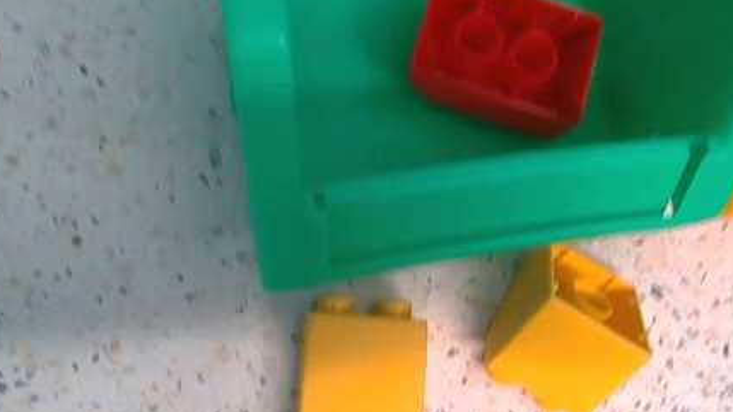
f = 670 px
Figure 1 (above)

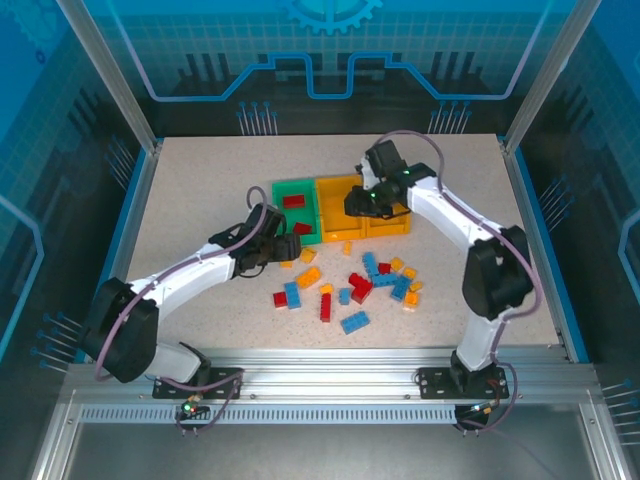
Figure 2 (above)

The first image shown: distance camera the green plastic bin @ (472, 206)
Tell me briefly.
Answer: Close to 15.2 centimetres.
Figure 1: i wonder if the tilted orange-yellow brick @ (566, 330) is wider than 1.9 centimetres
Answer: Yes
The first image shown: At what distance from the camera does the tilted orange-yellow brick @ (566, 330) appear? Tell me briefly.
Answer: Roughly 16.6 centimetres.
